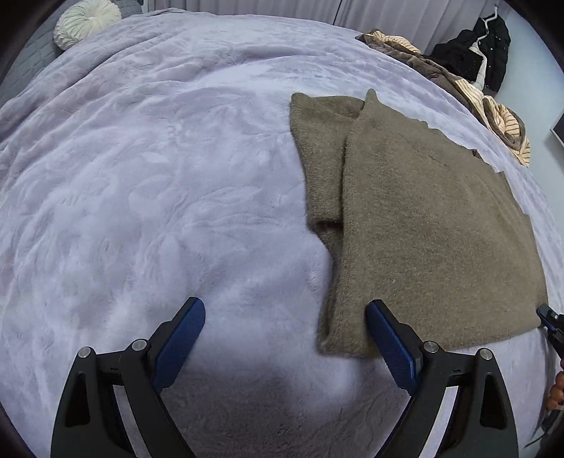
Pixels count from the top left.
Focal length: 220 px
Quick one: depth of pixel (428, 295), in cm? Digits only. 11.4
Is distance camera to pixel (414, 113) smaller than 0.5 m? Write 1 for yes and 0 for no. 1
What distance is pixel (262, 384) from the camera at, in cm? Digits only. 8.5
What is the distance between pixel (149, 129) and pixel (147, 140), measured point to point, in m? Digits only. 0.021
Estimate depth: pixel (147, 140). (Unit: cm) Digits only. 15.0
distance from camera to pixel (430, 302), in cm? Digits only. 11.2
